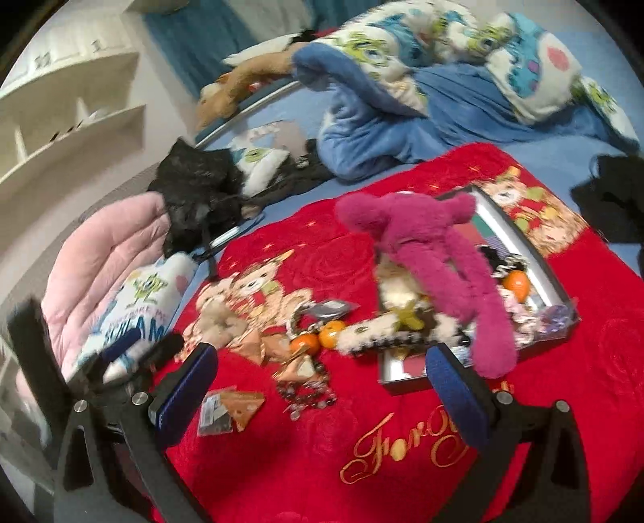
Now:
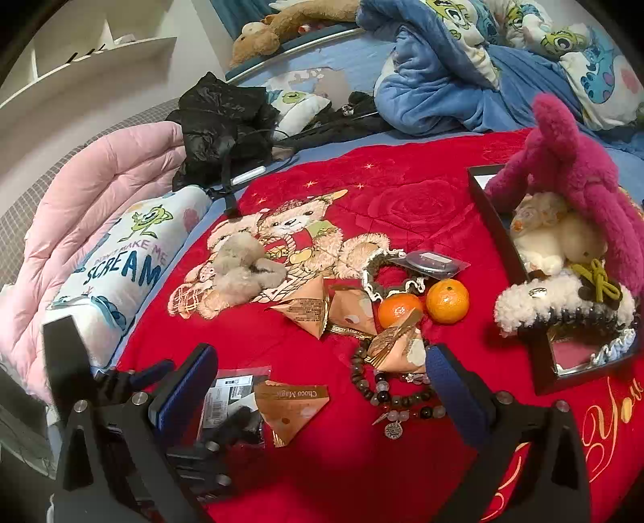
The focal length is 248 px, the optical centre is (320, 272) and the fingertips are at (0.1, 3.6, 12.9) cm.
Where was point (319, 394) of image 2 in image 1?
[257, 397]
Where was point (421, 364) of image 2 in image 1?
[309, 376]
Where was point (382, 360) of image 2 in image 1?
[281, 375]
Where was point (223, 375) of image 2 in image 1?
[210, 394]
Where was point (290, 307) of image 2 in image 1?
[240, 349]
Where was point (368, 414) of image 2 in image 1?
[283, 406]
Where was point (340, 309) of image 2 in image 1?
[268, 348]
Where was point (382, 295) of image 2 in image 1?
[297, 335]
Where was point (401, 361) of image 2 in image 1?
[292, 375]
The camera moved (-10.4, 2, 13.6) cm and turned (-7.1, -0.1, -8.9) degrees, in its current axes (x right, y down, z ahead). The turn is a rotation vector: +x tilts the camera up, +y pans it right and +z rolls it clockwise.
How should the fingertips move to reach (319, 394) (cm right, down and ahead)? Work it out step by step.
In image 1: (257, 397)
Lens distortion: too large to triangulate
Depth by eye ~ 17.6 cm
Right of the camera ~ -0.1 cm
Down from the camera ~ 9.4 cm
From the fingertips = (right, down, depth) - fingertips = (-0.1, 9.4, 17.6) - (0.1, 3.6, 12.9) = (-0.2, 5.8, 4.7) cm
Is that point where the fingertips would close? no
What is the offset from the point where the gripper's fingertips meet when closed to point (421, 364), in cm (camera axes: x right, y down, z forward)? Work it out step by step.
In image 1: (309, 376)
Lens distortion: too large to triangulate
Depth by eye ~ 16.3 cm
Right of the camera ~ 7.4 cm
Down from the camera ~ 6.7 cm
From the fingertips = (right, down, depth) - fingertips = (7.4, 6.7, 16.3) - (0.1, 3.6, 12.9) = (7.3, 3.1, 3.4) cm
Is that point where the fingertips would close? no
